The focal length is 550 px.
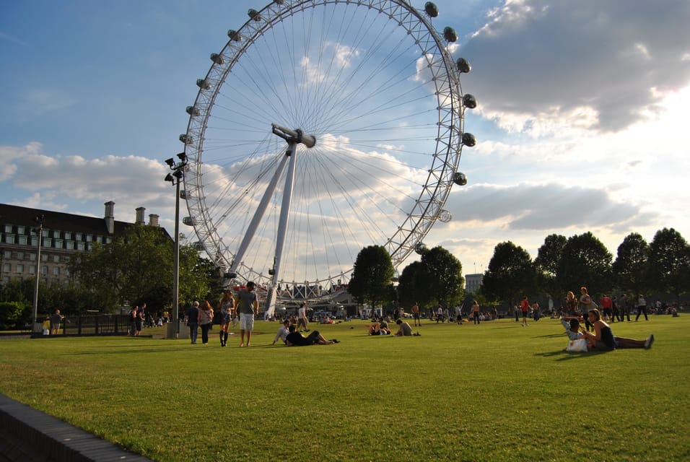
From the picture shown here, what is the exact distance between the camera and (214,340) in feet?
86.5

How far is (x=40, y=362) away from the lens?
13.5 metres

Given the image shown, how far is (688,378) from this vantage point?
8.09 m

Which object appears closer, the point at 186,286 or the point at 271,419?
the point at 271,419

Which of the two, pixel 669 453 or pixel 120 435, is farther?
pixel 120 435

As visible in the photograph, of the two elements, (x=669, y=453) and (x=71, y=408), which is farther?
(x=71, y=408)

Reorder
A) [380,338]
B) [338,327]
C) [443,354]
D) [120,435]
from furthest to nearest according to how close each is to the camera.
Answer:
[338,327] → [380,338] → [443,354] → [120,435]

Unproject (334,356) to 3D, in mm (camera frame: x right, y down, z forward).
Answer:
(-267, 3192, 13992)

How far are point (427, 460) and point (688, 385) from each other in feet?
16.3

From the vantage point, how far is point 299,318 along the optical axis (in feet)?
137

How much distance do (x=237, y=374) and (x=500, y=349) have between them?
8079 mm

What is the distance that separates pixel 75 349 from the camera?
62.3ft

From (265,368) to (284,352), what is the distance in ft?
15.2

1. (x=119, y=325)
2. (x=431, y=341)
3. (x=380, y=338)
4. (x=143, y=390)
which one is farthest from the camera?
(x=119, y=325)

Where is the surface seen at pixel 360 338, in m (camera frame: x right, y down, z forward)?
(0.70, 4.88, 24.81)

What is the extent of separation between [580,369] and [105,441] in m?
7.76

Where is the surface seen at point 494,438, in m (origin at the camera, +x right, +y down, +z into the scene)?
(1.38, 1.92, 5.07)

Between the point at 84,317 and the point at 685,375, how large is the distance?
120 ft

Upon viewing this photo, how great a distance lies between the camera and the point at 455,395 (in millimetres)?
7266

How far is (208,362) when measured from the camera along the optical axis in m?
13.0

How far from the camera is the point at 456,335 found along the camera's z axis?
2588 cm

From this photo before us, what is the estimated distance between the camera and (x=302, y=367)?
11.1 m

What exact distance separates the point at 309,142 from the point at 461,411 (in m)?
54.4
